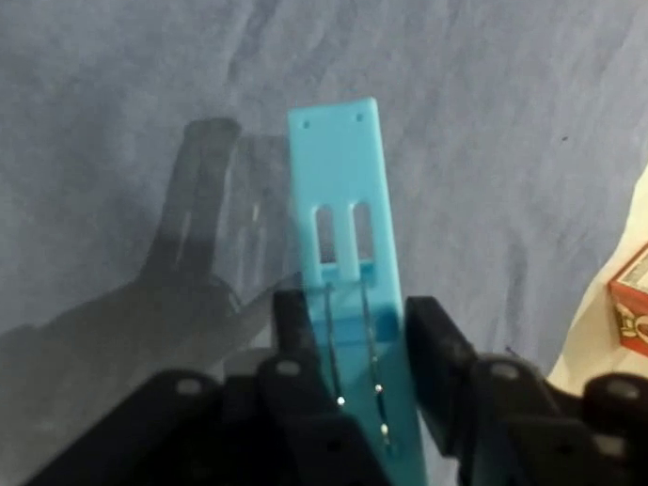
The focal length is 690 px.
Give the depth of the point at (567,7) relative to the camera. A rough figure will do.
Answer: Roughly 267 millimeters
does the camera sit more than 110 millimeters from the point at (176,118)
Answer: Yes
What's the distance from my viewpoint to the peg located at (339,155)? A rough figure will do.
Answer: Roughly 176 millimeters
Does the point at (149,247) appear deeper in the image than the point at (242,399)?
Answer: Yes
Report the depth value at the point at (642,180). A rough figure will do.
Answer: Roughly 335 millimeters
Could you work out the distance between the point at (176,118) and the peg located at (339,155)? A rough figure will do.
Answer: Roughly 49 millimeters
